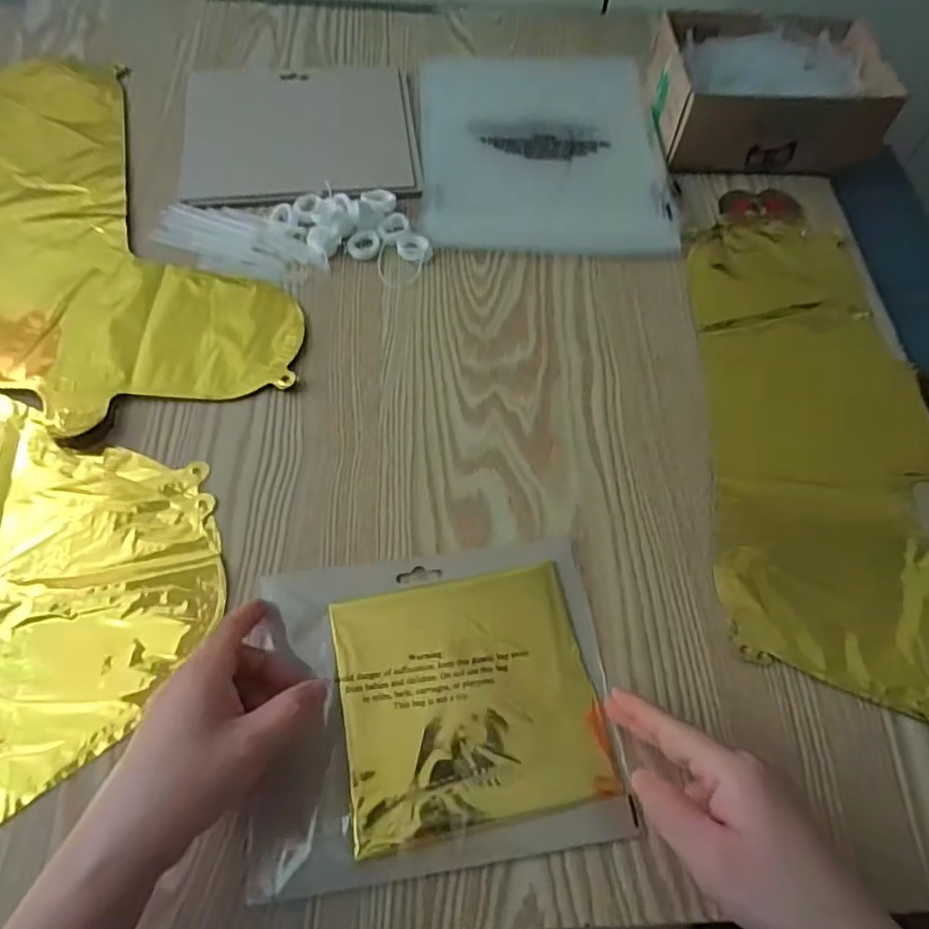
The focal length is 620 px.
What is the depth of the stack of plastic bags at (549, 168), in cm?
54.7
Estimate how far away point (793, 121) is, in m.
0.517
